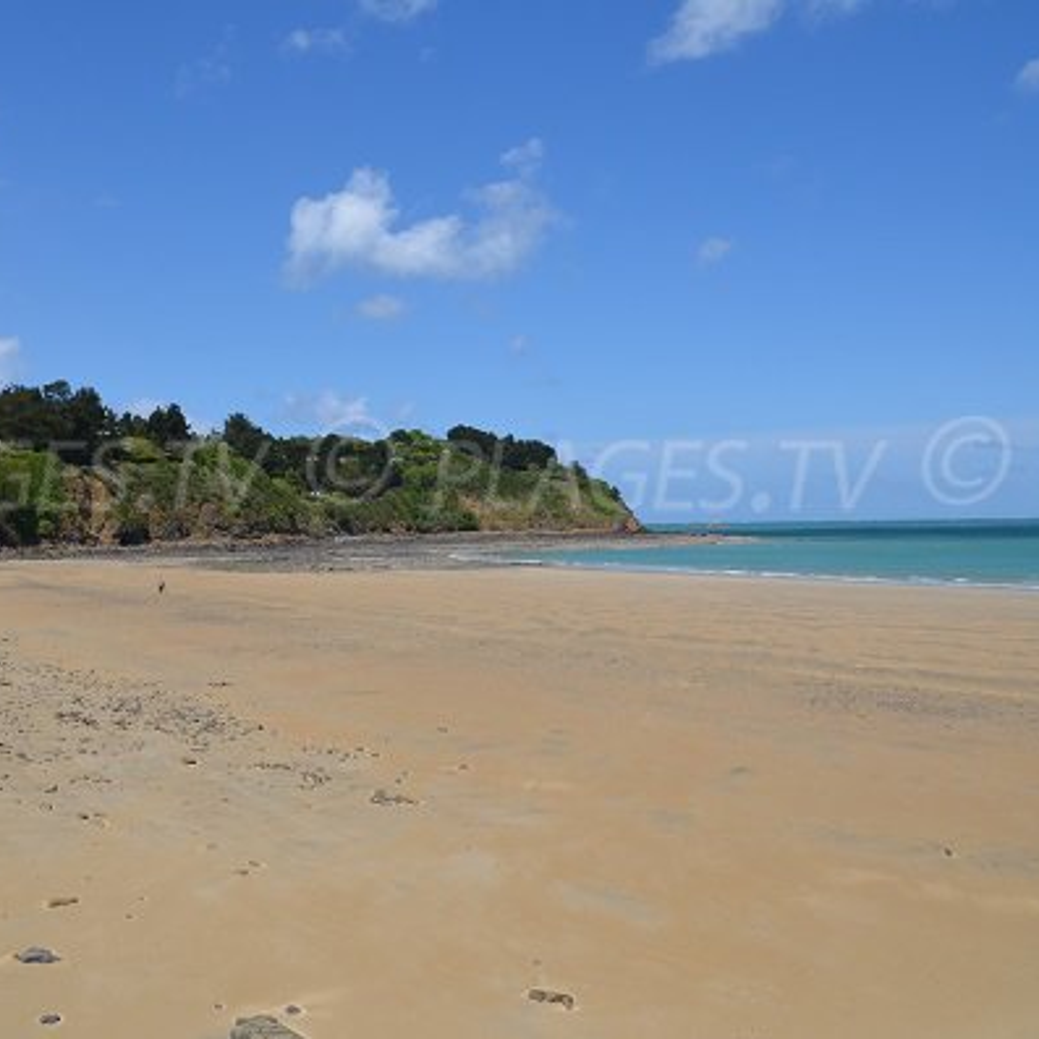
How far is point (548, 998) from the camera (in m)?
4.23
